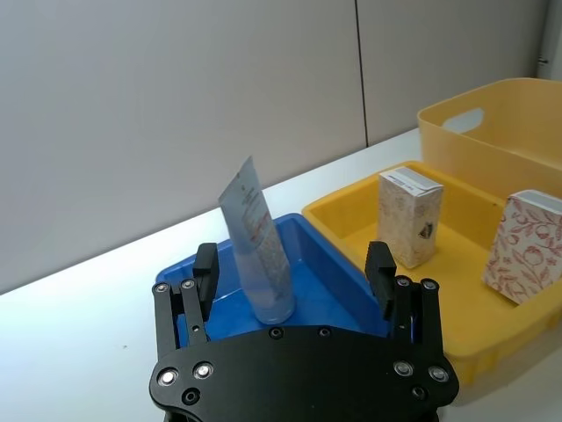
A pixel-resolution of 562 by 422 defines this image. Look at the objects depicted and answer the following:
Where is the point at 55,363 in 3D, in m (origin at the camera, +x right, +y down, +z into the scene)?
(-0.230, 0.155, 0.350)

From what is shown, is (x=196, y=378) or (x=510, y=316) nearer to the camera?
(x=196, y=378)

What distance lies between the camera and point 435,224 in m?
0.36

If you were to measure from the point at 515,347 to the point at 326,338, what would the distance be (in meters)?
0.26

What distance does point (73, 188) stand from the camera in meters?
0.44

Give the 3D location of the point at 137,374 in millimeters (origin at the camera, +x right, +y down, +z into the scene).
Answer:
(-140, 159, 335)

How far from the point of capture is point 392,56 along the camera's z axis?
1.889ft

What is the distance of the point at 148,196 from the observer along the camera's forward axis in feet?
1.61

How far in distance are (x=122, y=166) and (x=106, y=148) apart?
31 millimetres

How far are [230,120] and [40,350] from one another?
35.7 centimetres

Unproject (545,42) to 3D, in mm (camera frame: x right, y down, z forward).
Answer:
(555, -354, 717)

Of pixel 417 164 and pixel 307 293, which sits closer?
pixel 307 293

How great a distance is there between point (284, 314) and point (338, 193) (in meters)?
0.16

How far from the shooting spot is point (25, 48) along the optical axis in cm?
35.1

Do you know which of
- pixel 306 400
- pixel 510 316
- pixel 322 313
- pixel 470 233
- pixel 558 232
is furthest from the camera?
pixel 470 233

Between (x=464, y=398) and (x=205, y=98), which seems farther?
(x=205, y=98)

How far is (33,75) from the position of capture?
1.193 ft

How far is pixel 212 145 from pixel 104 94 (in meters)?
0.15

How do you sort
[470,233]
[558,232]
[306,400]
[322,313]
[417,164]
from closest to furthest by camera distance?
1. [306,400]
2. [558,232]
3. [322,313]
4. [470,233]
5. [417,164]

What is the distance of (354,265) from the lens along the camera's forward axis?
30.7 cm

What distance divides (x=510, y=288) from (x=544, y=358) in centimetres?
6.3

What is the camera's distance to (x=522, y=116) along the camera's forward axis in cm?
51.0

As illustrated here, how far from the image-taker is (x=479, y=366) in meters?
0.26
